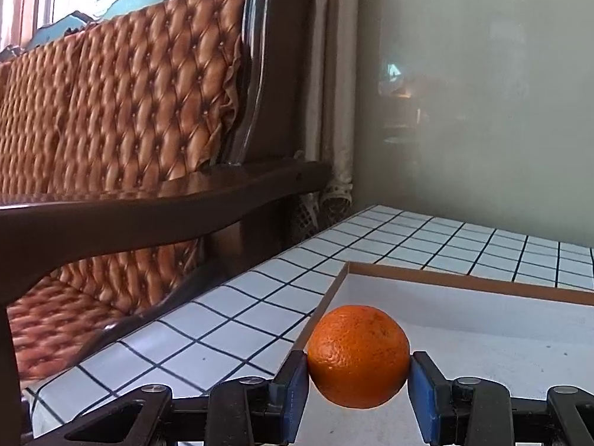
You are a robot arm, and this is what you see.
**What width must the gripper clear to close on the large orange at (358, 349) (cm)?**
3.2 cm

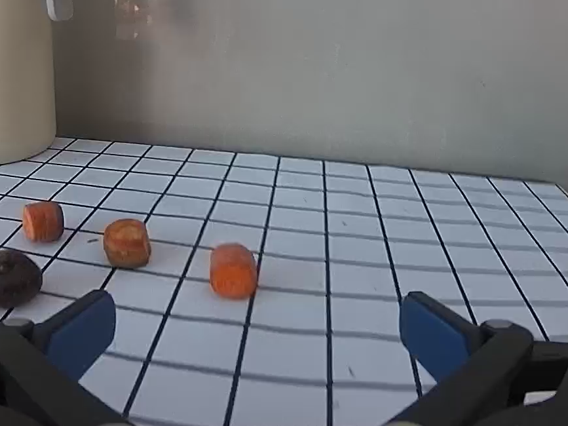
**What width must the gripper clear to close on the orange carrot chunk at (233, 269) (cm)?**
2.9 cm

